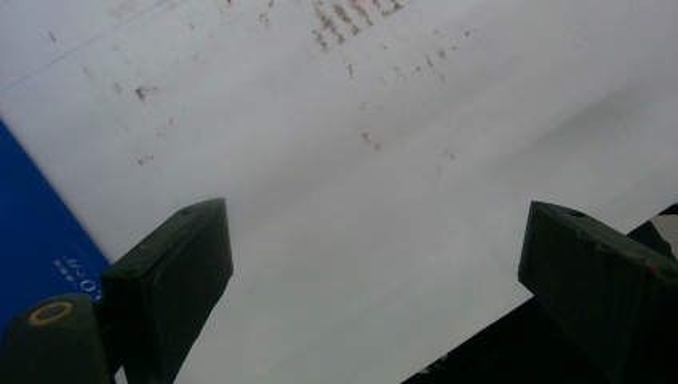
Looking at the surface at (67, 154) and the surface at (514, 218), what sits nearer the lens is the surface at (67, 154).
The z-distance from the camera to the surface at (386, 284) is 24.1 centimeters.
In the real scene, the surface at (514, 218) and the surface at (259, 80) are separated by 19.8 centimeters, point to point.
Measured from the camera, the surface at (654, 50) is 24.6 centimeters away.
